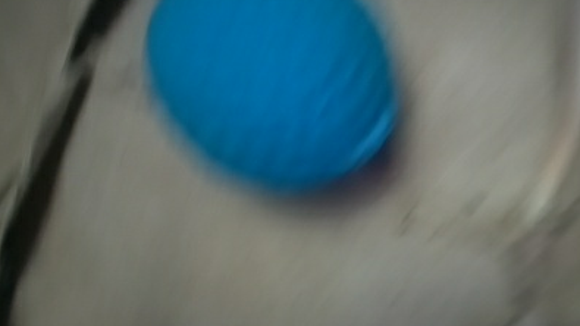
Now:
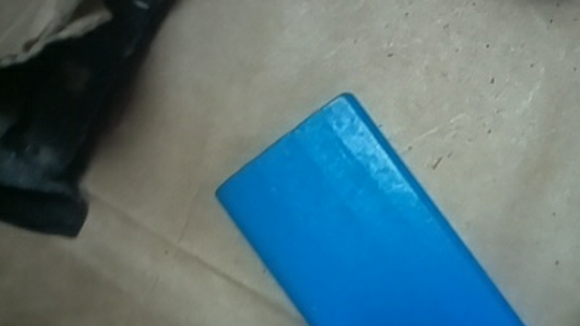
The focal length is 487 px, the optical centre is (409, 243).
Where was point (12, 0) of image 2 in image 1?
out of view
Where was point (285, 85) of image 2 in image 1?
out of view
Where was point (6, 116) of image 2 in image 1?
out of view
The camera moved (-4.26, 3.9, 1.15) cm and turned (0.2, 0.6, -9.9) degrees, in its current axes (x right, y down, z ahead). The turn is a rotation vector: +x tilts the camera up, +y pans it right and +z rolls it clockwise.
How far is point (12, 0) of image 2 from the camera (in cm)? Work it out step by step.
Same point in image 1: out of view, so can't triangulate
Depth by eye ≈ 8.8 cm
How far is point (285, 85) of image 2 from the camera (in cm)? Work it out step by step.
Same point in image 1: out of view, so can't triangulate
Depth by eye ≈ 9.1 cm
